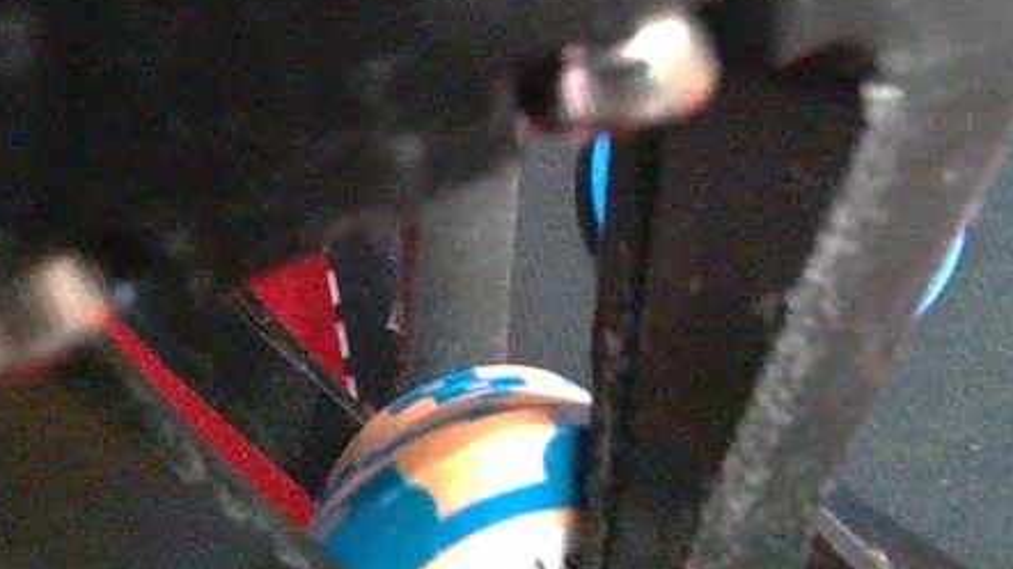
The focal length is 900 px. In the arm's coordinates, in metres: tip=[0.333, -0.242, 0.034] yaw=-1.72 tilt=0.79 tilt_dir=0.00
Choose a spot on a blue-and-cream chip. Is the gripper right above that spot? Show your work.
Blue-and-cream chip: pixel (470, 501)
Spot straight below the gripper: (438, 499)
Gap right in the picture ≈ 0.007 m
Gap up in the picture ≈ 0.000 m
Picture right, in the arm's axes = (cos(yaw), sin(yaw)) = (cos(-1.72), sin(-1.72)) = (-0.149, -0.989)
Picture up, in the arm's axes = (-sin(yaw), cos(yaw)) = (0.989, -0.149)
Move = gap right × picture right + gap up × picture up = 0.007 × (-0.149, -0.989) + 0.000 × (0.989, -0.149) = (-0.001, -0.007) m
Target = tip + move = (0.333, -0.242) + (-0.001, -0.007) = (0.332, -0.249) m
Length of the move = √((-0.001)² + (-0.007)²) = 0.007 m
Lined up (within 0.02 m)? 0.007 < 0.02, so yes
